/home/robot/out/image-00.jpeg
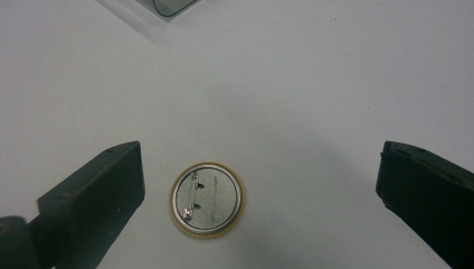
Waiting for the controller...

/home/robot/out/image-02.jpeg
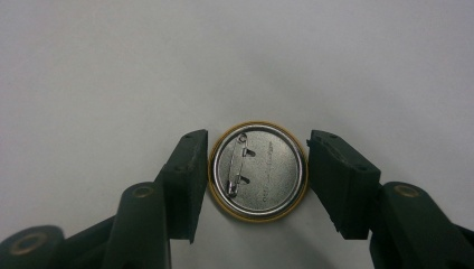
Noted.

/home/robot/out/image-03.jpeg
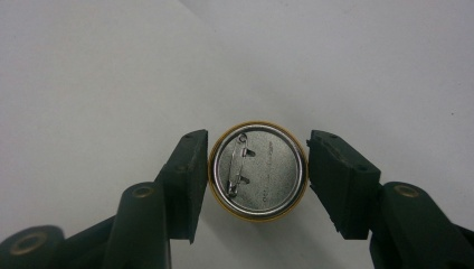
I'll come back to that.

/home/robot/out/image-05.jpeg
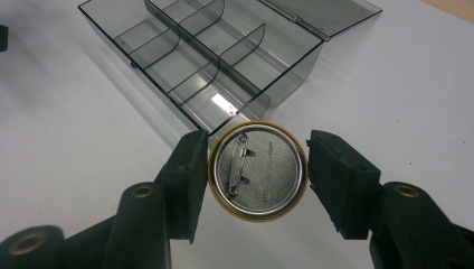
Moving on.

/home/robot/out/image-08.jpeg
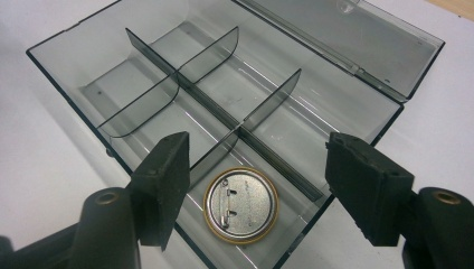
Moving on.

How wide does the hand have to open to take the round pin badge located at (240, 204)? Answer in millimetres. Roughly 43 millimeters
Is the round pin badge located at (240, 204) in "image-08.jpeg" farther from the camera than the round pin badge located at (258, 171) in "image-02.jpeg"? Yes
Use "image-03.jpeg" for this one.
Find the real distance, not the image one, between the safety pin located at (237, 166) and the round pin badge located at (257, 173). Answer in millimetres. Roughly 8 millimeters
